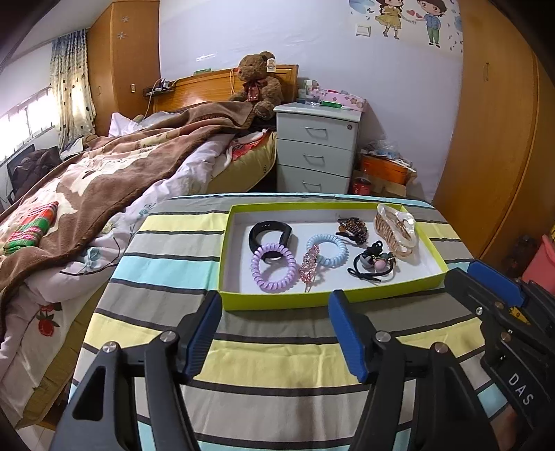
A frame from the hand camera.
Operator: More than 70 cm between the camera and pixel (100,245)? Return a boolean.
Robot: false
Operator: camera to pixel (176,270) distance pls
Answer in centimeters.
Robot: about 24.8 cm
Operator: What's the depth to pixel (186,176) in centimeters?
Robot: about 57.5 cm
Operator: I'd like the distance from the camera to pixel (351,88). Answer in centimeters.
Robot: about 102.4 cm
